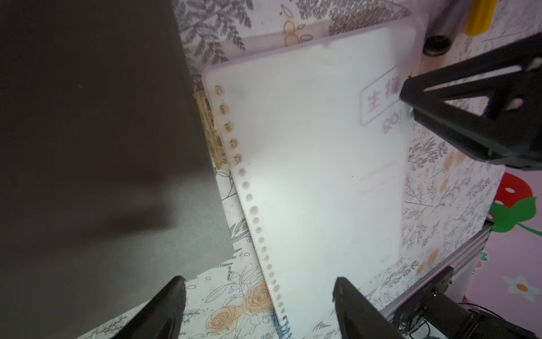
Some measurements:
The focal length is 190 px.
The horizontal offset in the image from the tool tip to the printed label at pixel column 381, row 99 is 4 inches to the right.
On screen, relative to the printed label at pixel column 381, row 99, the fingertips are lower.
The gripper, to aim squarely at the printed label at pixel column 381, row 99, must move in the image up.
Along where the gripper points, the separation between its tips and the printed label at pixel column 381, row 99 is 5 inches.
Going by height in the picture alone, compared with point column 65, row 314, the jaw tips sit higher.
